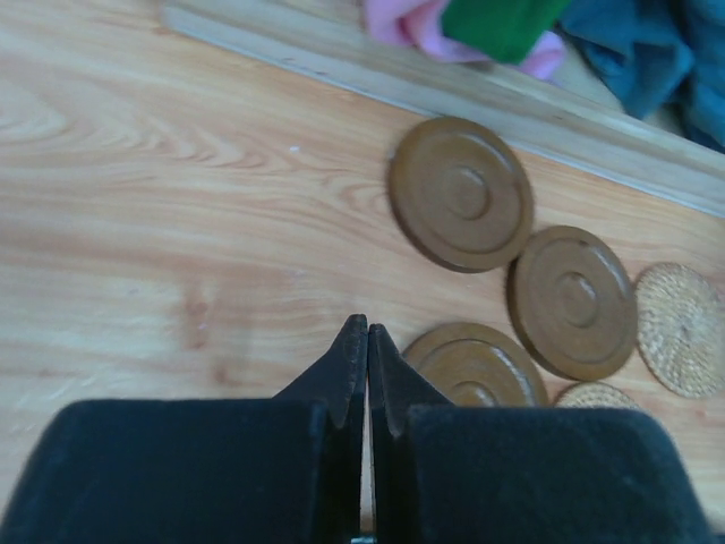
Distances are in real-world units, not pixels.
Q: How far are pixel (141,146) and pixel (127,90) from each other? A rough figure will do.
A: Around 0.04 m, point to point.
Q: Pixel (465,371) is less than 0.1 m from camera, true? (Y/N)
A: N
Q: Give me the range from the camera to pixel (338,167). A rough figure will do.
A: That's 0.28 m.
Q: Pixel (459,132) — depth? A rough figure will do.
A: It's about 0.31 m away.
